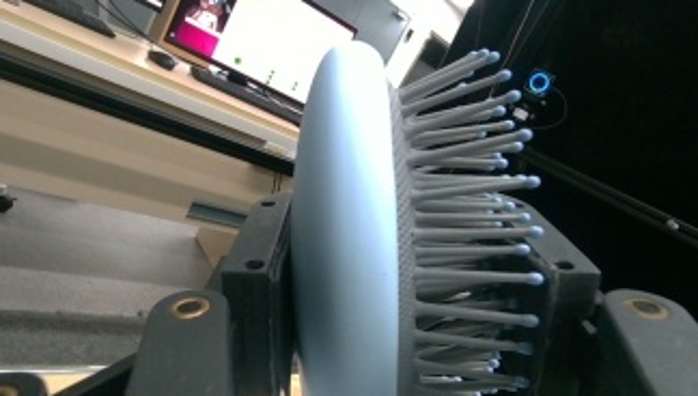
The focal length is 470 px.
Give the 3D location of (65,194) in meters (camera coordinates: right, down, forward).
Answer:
(-0.787, -0.009, 1.278)

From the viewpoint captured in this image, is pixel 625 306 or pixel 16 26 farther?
pixel 16 26

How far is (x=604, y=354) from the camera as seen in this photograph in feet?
0.231

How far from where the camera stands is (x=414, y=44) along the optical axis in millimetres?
5344

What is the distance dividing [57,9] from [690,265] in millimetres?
1697

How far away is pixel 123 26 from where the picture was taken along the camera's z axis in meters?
1.592

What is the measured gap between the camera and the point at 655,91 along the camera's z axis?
1213 mm

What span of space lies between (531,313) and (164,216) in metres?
1.504

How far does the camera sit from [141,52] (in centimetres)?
137.5

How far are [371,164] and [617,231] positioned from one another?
1.323 meters

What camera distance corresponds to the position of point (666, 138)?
1.172 meters

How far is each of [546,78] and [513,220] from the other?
149.3cm

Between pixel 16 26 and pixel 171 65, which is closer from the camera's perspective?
pixel 16 26

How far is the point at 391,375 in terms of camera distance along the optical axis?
0.073 metres

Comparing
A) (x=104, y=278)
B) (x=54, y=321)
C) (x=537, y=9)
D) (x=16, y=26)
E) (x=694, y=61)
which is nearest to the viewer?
(x=16, y=26)

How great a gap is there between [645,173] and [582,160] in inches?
6.63

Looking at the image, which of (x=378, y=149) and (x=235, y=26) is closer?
(x=378, y=149)

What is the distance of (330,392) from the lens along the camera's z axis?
0.075 m

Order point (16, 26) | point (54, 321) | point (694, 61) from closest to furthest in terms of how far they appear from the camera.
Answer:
point (16, 26) < point (694, 61) < point (54, 321)

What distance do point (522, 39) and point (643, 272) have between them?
2.407ft

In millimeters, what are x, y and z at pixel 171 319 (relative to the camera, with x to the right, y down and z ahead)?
(-26, 18, 69)

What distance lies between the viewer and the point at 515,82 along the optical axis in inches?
57.07

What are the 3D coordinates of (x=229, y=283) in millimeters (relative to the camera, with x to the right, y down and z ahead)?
(-20, 14, 79)
